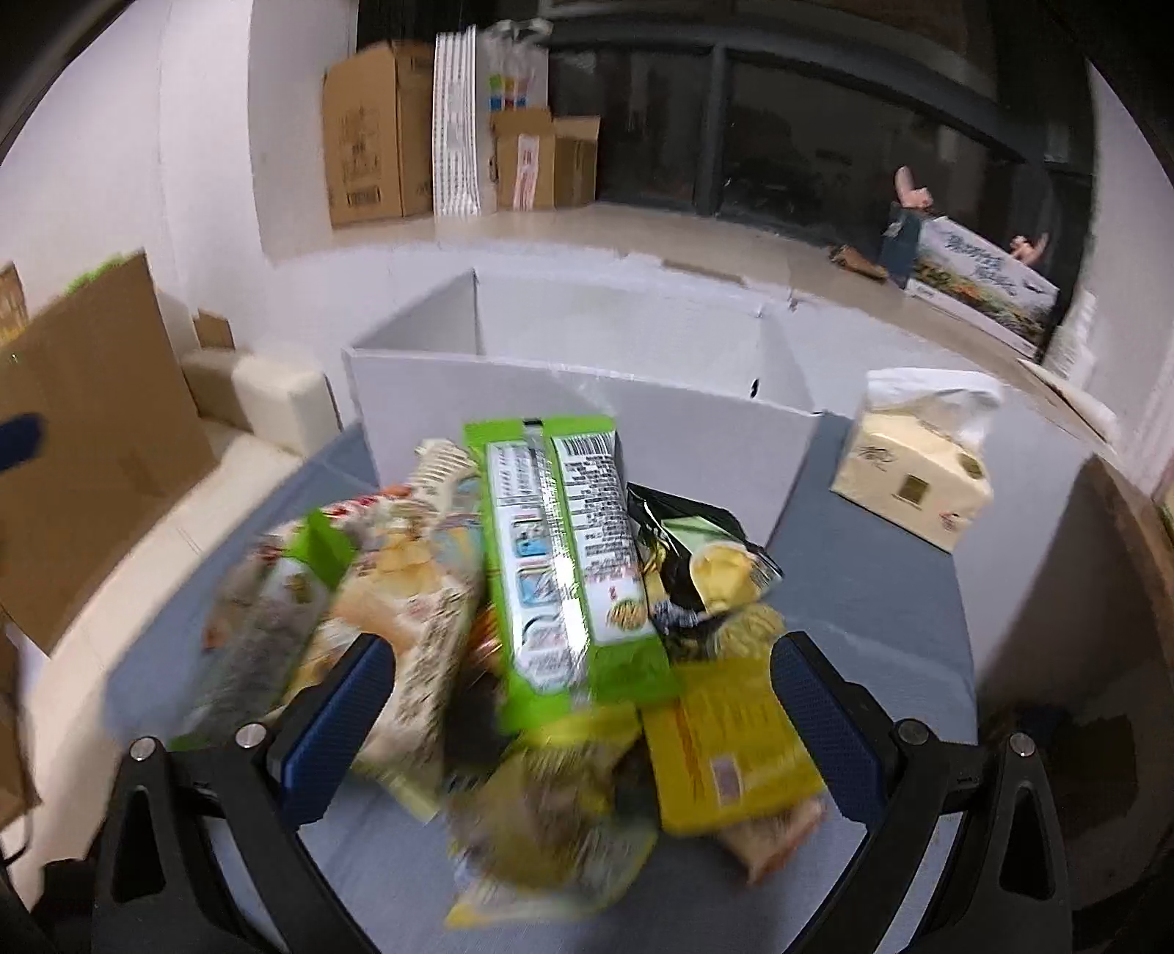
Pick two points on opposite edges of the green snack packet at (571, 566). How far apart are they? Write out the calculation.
True span ≈ 6.8 cm
Edge pixels: (488, 577), (637, 558)
Span in pixels = √((637 − 488)² + (577 − 558)²) = 150 px
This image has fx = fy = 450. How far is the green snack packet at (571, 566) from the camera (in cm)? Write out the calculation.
Distance = focal length × true span ÷ span in pixels = 450 × 6.8 ÷ 150 = 20.4 cm
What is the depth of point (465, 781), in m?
0.16
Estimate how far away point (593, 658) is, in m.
0.19
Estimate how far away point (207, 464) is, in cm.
68.1
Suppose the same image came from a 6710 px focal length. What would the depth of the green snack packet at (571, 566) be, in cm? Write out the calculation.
Distance = focal length × true span ÷ span in pixels = 6710 × 6.8 ÷ 150 = 304.2 cm
